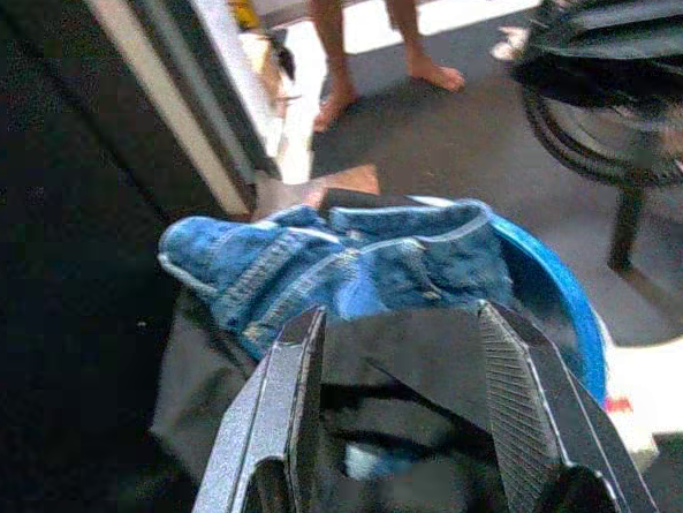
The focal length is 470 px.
**Question:** The spot at pixel (515, 353) and the spot at pixel (650, 256): distance?
(A) 137.6 centimetres (B) 68.3 centimetres (C) 195.4 centimetres (D) 96.9 centimetres
**Answer:** D

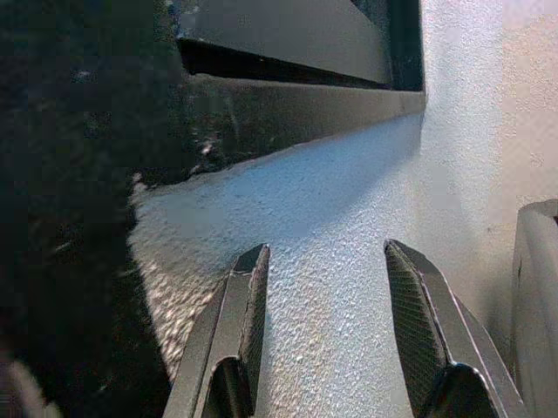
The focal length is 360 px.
**Question:** The spot at pixel (266, 276) and the spot at pixel (461, 141): distance?
(A) 97.7 centimetres (B) 168.6 centimetres (C) 56.6 centimetres (D) 290.9 centimetres
**Answer:** C

